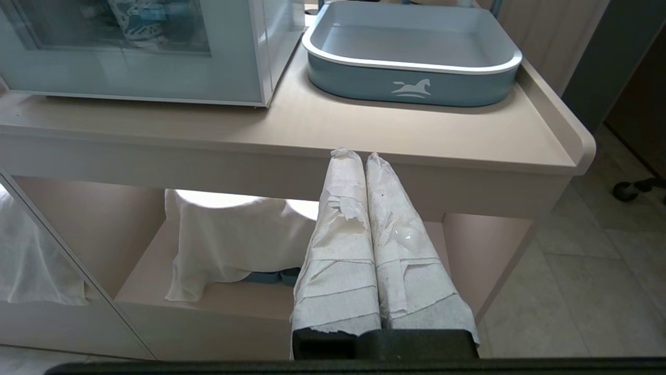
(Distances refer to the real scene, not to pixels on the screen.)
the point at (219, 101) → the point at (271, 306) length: 52.4 centimetres.
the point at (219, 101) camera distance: 47.2 centimetres.
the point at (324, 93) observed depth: 53.9 centimetres.
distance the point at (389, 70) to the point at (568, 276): 132.1 centimetres.
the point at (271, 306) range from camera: 80.5 centimetres.
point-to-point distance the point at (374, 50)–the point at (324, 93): 20.6 centimetres.
